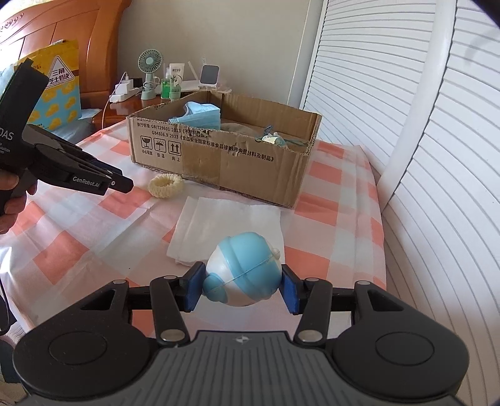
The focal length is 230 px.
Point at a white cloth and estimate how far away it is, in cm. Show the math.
Pixel: (205, 221)
Edge pixels: (174, 231), (280, 229)
Span in pixels = √((280 - 174)² + (231 - 229)²) = 106 px
True span ≈ 11.6 cm
Distance from the camera = focal length · true span / span in pixels = 230 · 11.6 / 106 = 25.2 cm
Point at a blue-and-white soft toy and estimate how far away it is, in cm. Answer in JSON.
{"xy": [243, 267], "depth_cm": 11.1}
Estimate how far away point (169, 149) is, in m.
0.292
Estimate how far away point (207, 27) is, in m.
0.780
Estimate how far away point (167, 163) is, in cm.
30.9
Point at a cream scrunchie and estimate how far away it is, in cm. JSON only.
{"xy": [164, 186], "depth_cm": 27.1}
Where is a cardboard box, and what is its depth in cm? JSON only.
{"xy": [245, 165], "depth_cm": 26.9}
